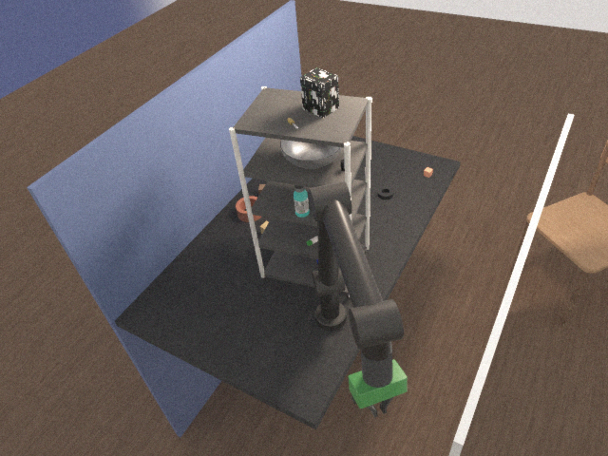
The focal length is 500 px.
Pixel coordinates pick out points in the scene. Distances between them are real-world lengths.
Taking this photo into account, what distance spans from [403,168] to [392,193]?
197 millimetres

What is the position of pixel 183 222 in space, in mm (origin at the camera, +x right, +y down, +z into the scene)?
(-455, -20, 1878)

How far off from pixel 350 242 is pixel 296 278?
28.90 inches

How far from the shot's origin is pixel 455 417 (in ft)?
7.560

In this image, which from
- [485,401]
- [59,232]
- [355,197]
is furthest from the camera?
[485,401]

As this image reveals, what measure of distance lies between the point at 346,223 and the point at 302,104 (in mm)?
468

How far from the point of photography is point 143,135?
1.568 m

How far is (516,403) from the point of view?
2330mm

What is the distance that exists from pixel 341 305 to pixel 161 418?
4.332ft

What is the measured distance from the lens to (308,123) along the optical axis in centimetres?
134.7

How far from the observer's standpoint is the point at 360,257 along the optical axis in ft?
3.361

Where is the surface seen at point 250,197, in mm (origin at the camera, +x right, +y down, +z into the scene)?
(-221, -127, 2045)

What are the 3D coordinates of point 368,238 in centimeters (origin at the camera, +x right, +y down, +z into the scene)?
(23.4, 4.0, 180.7)

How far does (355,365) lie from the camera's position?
253.8cm

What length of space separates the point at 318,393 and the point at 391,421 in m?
1.026

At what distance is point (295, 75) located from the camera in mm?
2280

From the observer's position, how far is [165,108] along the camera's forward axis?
1.618 m

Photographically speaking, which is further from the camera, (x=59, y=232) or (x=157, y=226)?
(x=157, y=226)

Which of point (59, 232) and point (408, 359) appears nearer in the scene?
point (59, 232)

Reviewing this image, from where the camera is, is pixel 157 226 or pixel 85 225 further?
pixel 157 226

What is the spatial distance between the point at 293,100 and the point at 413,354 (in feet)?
5.330

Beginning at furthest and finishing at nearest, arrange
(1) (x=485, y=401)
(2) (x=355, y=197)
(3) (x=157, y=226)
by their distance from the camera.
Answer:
(1) (x=485, y=401) > (3) (x=157, y=226) > (2) (x=355, y=197)

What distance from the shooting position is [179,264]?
1870 mm
